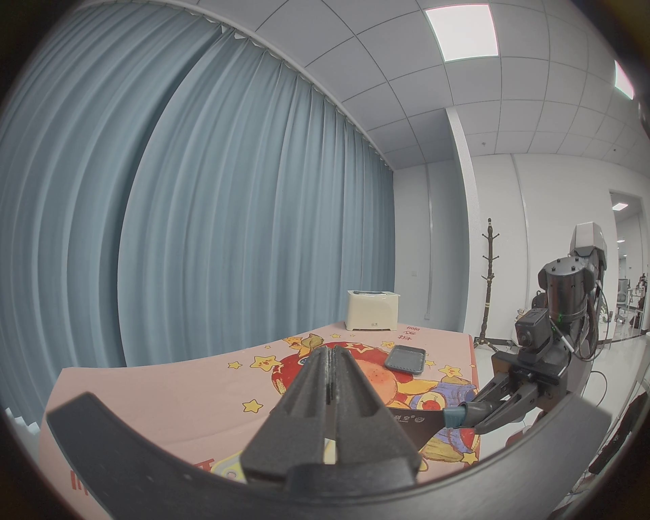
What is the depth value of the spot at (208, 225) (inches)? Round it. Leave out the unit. 31
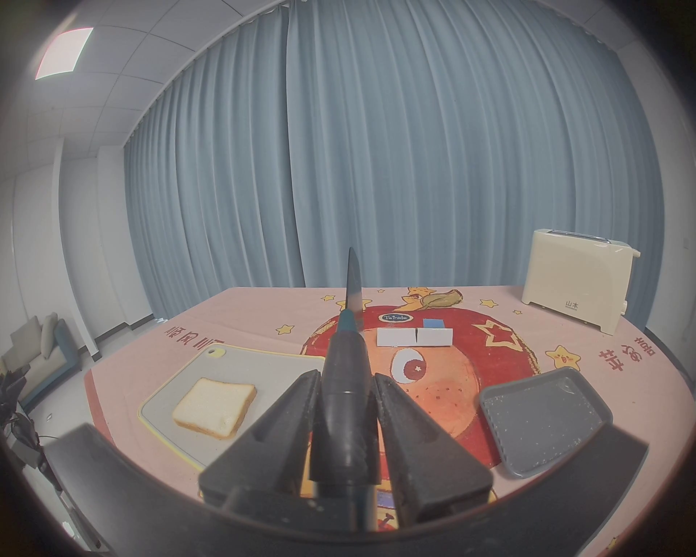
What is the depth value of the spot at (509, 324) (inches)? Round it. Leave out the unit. 11
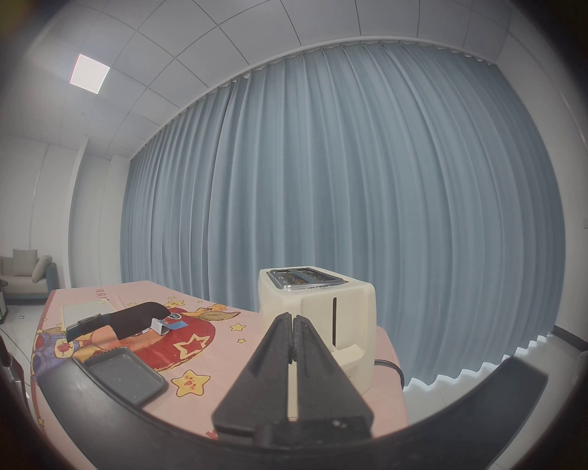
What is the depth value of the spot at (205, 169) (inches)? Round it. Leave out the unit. 50
